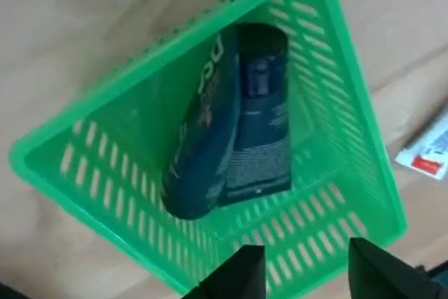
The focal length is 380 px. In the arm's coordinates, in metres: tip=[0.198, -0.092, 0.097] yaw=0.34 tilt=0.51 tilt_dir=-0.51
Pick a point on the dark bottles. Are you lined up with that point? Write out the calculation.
Dark bottles: pixel (232, 123)
Where the gripper would land: (235, 126)
Offset right in the picture: about -0.002 m
Offset up in the picture: about 0.002 m
Picture right, in the arm's axes = (cos(yaw), sin(yaw)) = (cos(0.34), sin(0.34)) = (0.943, 0.333)
Picture up, in the arm's axes = (-sin(yaw), cos(yaw)) = (-0.333, 0.943)
Move = offset right * picture right + offset up * picture up = -0.002 * (0.943, 0.333) + 0.002 * (-0.333, 0.943) = (-0.003, 0.001) m
New position = tip + move = (0.198, -0.092) + (-0.003, 0.001) = (0.195, -0.091) m
Distance to move = sqrt((-0.003)^2 + 0.001^2) = 0.003 m
Lined up (within 0.02 m)? 0.003 < 0.02, so yes
